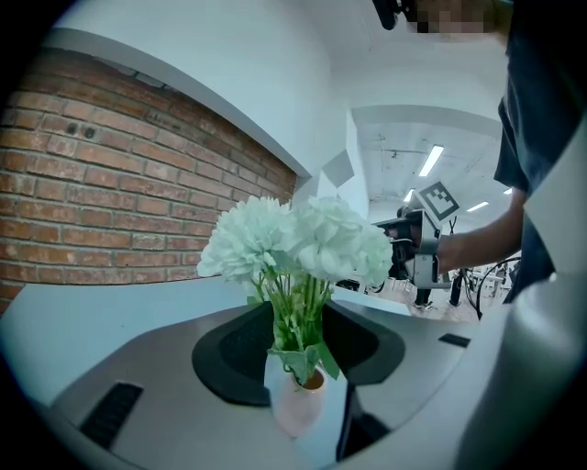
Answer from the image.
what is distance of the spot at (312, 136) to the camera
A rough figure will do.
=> Around 33 inches.
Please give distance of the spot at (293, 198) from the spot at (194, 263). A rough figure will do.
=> Straight line: 29 inches.
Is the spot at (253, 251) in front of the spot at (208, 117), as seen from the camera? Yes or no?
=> Yes
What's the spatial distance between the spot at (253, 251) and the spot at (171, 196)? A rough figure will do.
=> Around 20 inches.
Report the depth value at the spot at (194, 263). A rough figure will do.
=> Estimated at 19 inches.
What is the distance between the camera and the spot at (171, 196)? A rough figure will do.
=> Around 15 inches.
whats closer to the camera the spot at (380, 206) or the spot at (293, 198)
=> I'd say the spot at (293, 198).
